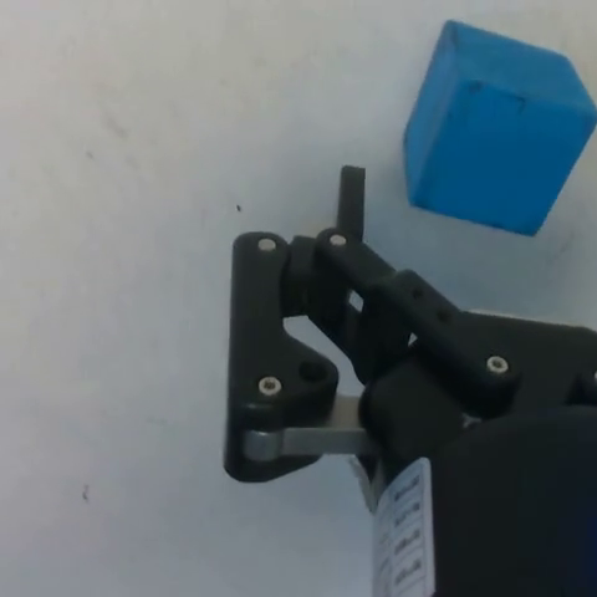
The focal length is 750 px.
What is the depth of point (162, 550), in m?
0.475
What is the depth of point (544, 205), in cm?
26.3
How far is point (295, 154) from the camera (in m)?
0.302
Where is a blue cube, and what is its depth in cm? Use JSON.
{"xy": [499, 126], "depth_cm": 24.2}
